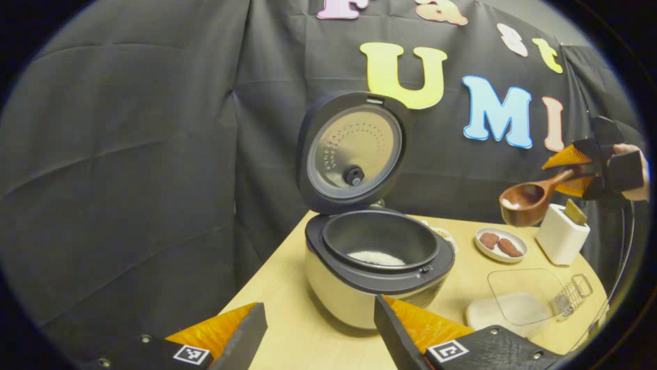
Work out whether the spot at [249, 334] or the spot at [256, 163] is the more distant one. The spot at [256, 163] is deeper.
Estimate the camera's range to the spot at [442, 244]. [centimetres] The depth is 35.4 cm.
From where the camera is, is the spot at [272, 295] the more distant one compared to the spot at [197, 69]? No.
